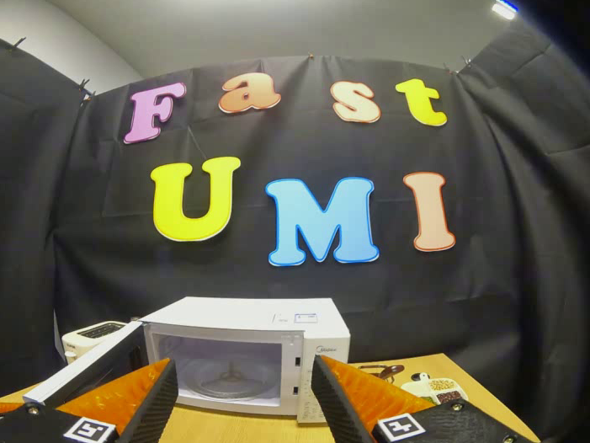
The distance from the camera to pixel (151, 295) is 77.2 cm.
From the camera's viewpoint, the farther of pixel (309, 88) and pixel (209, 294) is pixel (309, 88).
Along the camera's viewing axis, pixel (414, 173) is 87.1 cm out.
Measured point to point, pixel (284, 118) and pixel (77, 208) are 89.4 cm apart.
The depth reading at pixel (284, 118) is 90.3 cm.
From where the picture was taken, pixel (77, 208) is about 81.6 cm away.
